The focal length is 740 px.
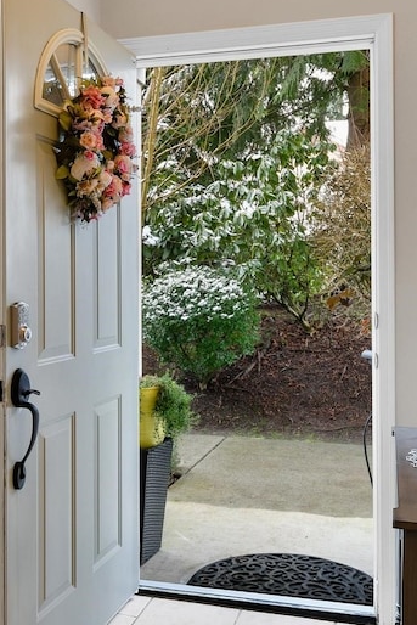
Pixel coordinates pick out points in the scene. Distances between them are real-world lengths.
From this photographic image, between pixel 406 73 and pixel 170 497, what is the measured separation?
3.03m

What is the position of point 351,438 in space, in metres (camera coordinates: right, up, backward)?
(1.16, -1.01, -6.07)

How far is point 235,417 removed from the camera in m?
6.36

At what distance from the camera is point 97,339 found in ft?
8.39

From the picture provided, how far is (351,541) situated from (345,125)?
3417mm

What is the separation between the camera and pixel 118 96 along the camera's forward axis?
2410 millimetres

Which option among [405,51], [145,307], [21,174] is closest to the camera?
[21,174]

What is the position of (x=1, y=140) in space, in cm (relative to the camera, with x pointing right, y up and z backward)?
(-54, 45, -192)

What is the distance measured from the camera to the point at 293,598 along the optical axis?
292 centimetres

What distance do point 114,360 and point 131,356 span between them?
0.17 meters

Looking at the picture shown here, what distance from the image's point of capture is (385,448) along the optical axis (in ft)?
8.77

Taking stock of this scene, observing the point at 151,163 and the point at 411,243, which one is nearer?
the point at 411,243

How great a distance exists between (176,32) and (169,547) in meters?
2.36

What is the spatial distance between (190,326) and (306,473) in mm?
1350

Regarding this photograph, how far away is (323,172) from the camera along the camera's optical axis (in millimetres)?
5789

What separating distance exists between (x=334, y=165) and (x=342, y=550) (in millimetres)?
3173

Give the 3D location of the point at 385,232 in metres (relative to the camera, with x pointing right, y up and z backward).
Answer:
(0.63, 0.29, -2.64)

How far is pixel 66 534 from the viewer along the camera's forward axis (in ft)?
7.66

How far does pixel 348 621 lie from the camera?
272 cm

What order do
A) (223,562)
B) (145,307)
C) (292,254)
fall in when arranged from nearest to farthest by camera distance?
(223,562), (145,307), (292,254)

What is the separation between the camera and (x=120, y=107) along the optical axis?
2.40 metres

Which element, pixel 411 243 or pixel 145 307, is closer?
pixel 411 243
